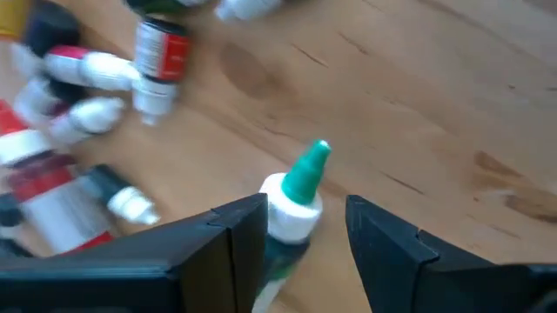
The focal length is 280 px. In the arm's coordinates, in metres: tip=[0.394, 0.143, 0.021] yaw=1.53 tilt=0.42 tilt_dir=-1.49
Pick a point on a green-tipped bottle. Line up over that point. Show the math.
Green-tipped bottle: pixel (295, 202)
Where the gripper would land: (319, 192)
Gap right in the picture: about -0.009 m
Gap up in the picture: about -0.003 m
Picture right, in the arm's axes = (cos(yaw), sin(yaw)) = (cos(1.53), sin(1.53)) = (0.041, 0.999)
Picture up, in the arm's axes = (-sin(yaw), cos(yaw)) = (-0.999, 0.041)
Move = gap right * picture right + gap up * picture up = -0.009 * (0.041, 0.999) + (-0.003) * (-0.999, 0.041) = (0.003, -0.009) m
Target = tip + move = (0.394, 0.143) + (0.003, -0.009) = (0.397, 0.134) m
Length of the move = sqrt(0.003^2 + (-0.009)^2) = 0.009 m
Lined up before moving (within 0.02 m)? 0.009 < 0.02, so yes
